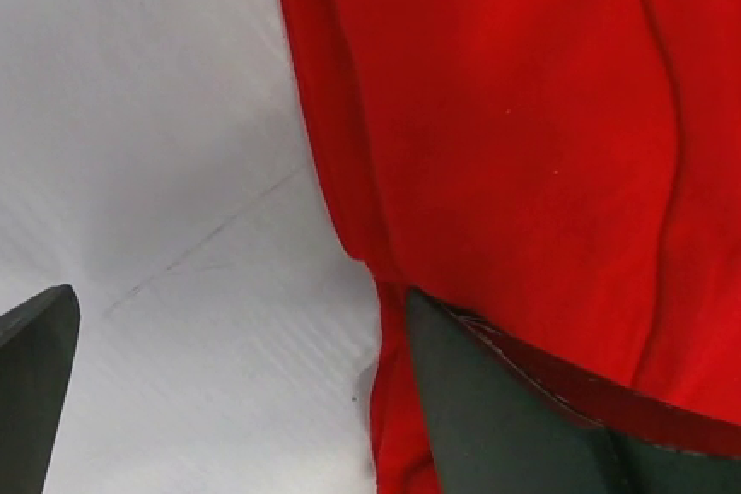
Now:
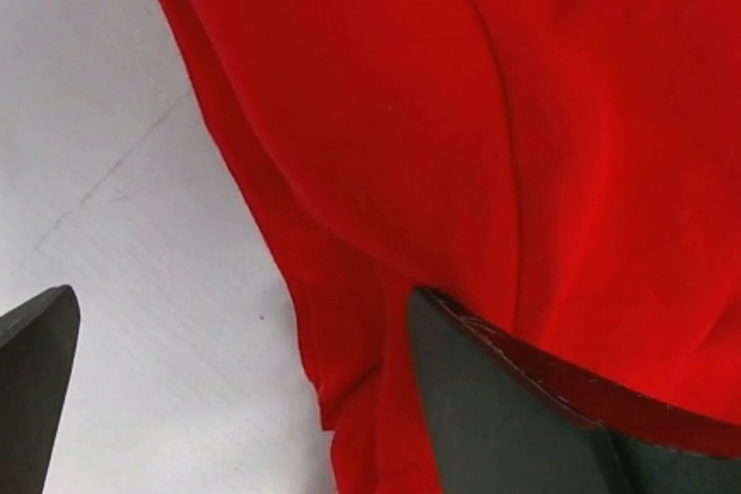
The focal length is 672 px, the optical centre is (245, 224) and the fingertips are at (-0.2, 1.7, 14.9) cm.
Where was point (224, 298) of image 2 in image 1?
[314, 377]
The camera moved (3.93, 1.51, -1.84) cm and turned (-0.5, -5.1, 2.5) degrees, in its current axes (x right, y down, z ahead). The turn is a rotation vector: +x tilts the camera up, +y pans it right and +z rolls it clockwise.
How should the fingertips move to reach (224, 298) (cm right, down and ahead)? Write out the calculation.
In image 1: (314, 377)
Lens distortion: small
Corrected for the turn = (314, 377) rotated by (0.5, 5.1, -2.5) degrees = (382, 368)
Disparity in x = 382 - 224 = 158 px
Pixels from centre = 382 - 245 = 137 px
Depth = (focal length * move right - pixels from centre * move ahead) / disparity = (672 * 3.93 - 137 * (-1.84)) / 158 = (2640.96 - (-252.08)) / 158 = 2893.04 / 158 = 18.3 cm
Right of the camera = (x - centre x) * depth / focal length = (224 - 245) * 18.3 / 672 = -0.6 cm
Down from the camera = (y - centre y) * depth / focal length = (298 - 224) * 18.3 / 672 = 2.0 cm
Offset = (right, down, depth) - fingertips = (-0.6, 2.0, 18.3) - (-0.2, 1.7, 14.9) = (-0.4, 0.3, 3.4) cm
Is that point where the fingertips would close? no
